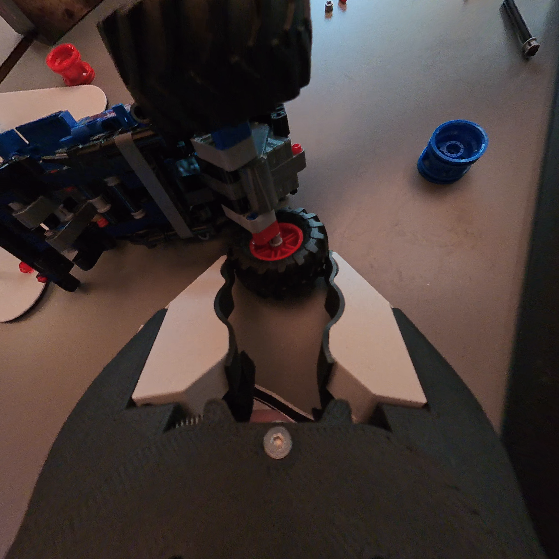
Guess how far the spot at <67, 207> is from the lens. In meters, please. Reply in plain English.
The range from the camera to the spot at <67, 207> is 0.131 metres.
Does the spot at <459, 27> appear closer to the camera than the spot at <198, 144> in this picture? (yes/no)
no
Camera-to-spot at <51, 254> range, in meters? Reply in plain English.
The distance between the lens and the spot at <51, 254> is 0.145 metres.
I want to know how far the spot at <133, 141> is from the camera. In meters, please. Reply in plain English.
Measured from the camera, the spot at <133, 141> is 0.096 metres away.
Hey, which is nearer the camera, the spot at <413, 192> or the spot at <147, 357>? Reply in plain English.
Of the spot at <413, 192> and the spot at <147, 357>, the camera is closer to the spot at <147, 357>.
